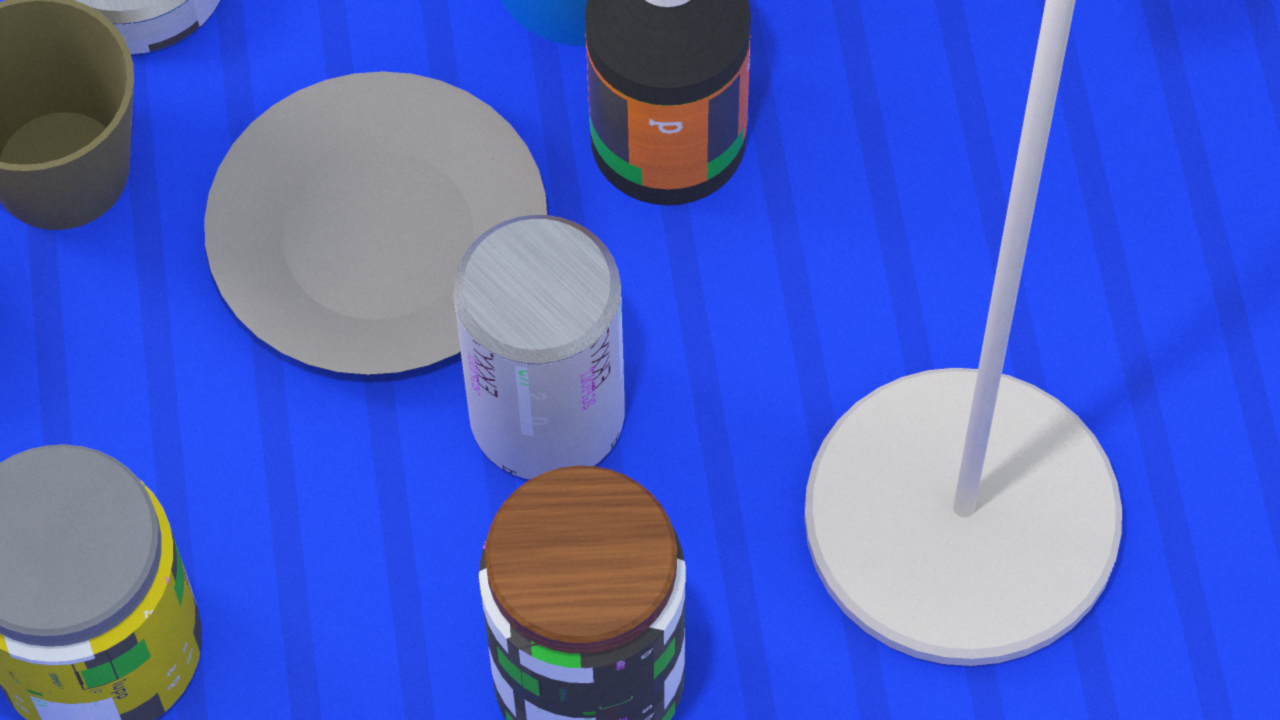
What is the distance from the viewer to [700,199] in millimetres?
1497

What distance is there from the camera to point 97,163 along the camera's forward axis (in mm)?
1441

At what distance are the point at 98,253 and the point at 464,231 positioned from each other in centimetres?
16.0

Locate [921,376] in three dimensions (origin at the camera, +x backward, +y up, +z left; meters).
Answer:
(-1.443, -0.007, -0.119)

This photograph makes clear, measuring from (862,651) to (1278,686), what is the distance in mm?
170

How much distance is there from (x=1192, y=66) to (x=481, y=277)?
0.371 metres

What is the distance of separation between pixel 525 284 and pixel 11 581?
0.229 m

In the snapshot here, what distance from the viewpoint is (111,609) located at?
50.85 inches

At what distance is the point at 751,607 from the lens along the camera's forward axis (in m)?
1.413

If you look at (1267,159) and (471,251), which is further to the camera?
(1267,159)

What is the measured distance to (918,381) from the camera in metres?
1.442

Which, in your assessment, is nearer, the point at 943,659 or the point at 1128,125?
the point at 943,659

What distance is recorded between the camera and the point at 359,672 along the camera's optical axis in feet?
4.600

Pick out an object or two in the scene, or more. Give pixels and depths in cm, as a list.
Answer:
- jar (584, 600): 127.0 cm
- can (541, 344): 133.1 cm

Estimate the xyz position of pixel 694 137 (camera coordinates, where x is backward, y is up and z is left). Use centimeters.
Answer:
(-144.5, 9.4, -2.3)

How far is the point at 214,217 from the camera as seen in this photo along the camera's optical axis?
4.842ft

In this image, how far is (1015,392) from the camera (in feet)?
4.722
